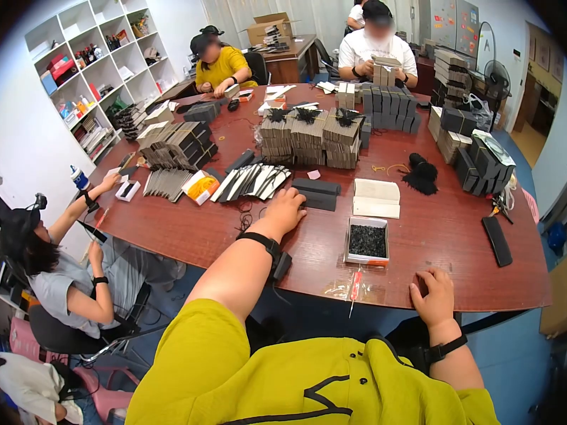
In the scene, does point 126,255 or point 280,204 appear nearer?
point 280,204

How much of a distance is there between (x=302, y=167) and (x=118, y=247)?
92.8 centimetres

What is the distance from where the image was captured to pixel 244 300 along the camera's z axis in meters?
0.353

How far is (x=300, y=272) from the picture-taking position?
0.486m

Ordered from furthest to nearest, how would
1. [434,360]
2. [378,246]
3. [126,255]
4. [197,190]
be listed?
[126,255] > [197,190] > [378,246] > [434,360]

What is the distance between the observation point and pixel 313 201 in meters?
0.599

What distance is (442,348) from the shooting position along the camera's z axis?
28.3 centimetres

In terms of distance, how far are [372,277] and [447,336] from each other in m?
0.230

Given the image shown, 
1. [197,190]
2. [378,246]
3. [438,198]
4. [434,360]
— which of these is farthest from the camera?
[197,190]

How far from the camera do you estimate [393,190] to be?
0.556m

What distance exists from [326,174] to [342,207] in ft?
0.440

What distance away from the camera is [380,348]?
0.801ft

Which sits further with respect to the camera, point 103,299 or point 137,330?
point 137,330

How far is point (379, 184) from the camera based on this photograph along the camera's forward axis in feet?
1.910

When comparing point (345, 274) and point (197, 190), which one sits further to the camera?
point (197, 190)

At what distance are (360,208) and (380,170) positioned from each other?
0.624 feet

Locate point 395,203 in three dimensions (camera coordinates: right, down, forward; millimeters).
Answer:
(304, -26, 535)

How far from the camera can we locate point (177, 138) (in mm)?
707

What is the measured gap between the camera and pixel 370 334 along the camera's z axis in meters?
0.939

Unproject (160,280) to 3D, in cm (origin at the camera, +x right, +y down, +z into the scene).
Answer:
(-69.7, 38.3, 105.2)

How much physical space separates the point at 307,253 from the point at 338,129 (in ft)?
1.149

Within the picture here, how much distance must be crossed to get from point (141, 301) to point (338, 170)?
3.185 feet

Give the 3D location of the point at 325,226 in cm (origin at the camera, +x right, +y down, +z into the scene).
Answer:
(10.9, 3.7, 55.5)
